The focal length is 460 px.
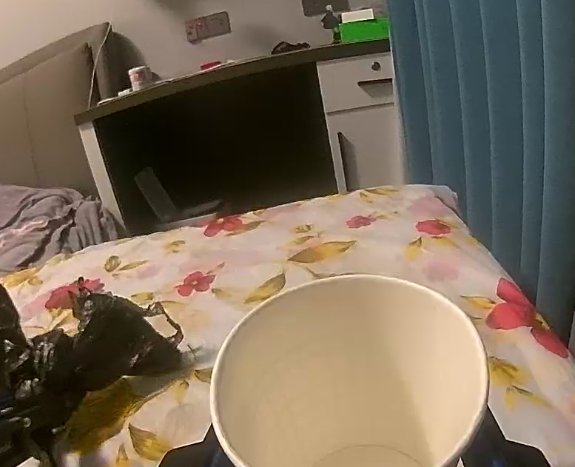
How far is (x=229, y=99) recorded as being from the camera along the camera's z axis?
142.1 cm

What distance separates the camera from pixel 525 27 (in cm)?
40.8

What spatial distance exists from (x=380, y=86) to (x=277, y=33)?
673 mm

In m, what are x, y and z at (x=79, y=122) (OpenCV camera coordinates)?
(-0.616, -0.339, 1.229)

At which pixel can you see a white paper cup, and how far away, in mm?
(348, 397), 132 mm

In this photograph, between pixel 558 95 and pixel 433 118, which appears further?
pixel 433 118

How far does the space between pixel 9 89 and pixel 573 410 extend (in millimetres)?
1920

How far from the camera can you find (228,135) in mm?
1483

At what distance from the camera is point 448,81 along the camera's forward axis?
784mm

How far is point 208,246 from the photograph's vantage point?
463mm

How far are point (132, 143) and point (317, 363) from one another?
147.8 cm

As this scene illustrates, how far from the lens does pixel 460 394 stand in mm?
101

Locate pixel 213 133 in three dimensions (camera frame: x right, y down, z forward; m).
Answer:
(-0.251, -0.336, 1.500)

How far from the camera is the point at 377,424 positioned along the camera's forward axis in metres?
0.134

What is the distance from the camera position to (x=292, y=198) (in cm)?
146.9

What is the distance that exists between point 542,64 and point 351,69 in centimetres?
83.3

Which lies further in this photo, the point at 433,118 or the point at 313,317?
the point at 433,118

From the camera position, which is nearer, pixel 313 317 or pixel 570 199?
pixel 313 317
